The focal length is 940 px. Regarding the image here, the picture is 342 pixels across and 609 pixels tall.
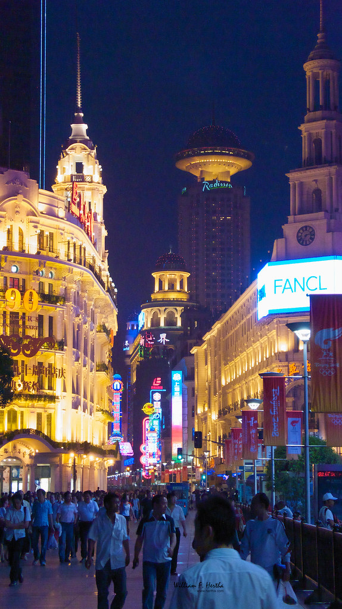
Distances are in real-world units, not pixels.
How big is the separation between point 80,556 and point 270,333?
54402 millimetres

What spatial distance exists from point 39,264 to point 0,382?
23.1 m

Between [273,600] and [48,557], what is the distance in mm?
22098

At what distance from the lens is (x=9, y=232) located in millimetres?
65562

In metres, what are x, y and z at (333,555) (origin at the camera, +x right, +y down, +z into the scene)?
(2.52, 3.91, 14.58)

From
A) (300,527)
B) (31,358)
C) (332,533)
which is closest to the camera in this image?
(332,533)

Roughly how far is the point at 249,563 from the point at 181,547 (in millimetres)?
26703

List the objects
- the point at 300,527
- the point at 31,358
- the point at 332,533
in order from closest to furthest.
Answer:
the point at 332,533 → the point at 300,527 → the point at 31,358

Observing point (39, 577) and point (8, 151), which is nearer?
point (39, 577)

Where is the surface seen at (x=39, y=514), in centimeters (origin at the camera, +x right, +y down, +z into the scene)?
(-321, 511, 2281)

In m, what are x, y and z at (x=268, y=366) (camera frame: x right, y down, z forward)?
(8.19, 5.21, 78.94)

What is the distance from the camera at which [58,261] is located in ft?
221

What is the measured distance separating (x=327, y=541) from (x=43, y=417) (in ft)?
169

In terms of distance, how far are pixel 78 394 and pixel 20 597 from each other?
5618 cm

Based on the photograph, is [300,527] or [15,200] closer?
[300,527]

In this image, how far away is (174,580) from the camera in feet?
62.7

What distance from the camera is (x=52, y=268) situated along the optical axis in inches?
2689

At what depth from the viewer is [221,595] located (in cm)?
500

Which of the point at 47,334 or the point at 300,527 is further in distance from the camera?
the point at 47,334

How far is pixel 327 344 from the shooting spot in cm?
1947

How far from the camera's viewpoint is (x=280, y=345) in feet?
254

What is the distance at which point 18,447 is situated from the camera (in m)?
62.4

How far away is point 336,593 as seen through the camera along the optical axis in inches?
557
